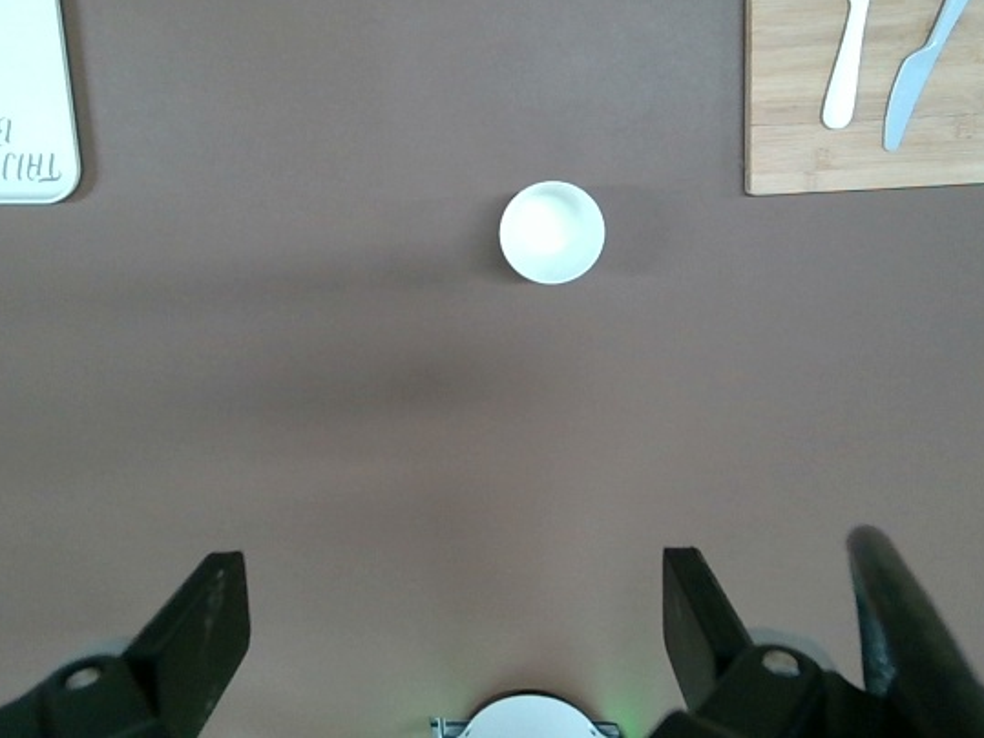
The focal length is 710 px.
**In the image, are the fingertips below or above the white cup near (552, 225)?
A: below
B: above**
A

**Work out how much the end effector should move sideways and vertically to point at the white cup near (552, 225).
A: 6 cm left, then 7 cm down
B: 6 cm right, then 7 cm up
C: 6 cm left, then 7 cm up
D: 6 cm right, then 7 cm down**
B

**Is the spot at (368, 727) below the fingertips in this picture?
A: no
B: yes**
B

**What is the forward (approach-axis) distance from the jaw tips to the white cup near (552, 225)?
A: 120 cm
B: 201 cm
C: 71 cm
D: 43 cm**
D

